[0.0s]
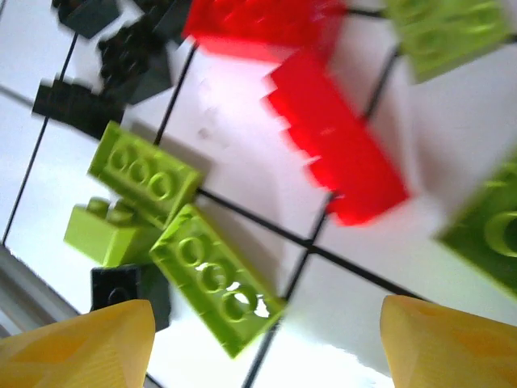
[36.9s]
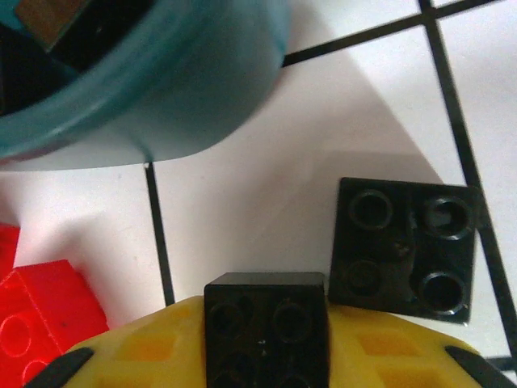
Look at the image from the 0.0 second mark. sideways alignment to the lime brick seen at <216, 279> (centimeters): 2.1 left
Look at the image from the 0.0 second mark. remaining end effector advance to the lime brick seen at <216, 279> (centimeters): 4.4
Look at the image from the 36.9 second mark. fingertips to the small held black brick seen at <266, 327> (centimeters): 1.0
